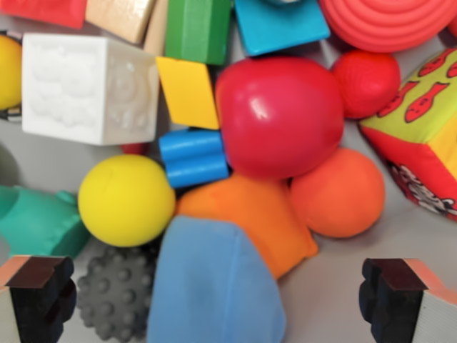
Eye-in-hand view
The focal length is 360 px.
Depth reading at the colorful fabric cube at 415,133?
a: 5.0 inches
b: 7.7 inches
b
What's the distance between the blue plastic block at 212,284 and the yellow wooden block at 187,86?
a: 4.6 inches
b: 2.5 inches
a
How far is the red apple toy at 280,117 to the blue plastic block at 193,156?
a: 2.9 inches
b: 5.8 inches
a
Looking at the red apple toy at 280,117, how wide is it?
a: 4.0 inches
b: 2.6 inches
b
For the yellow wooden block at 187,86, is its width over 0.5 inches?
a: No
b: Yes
b
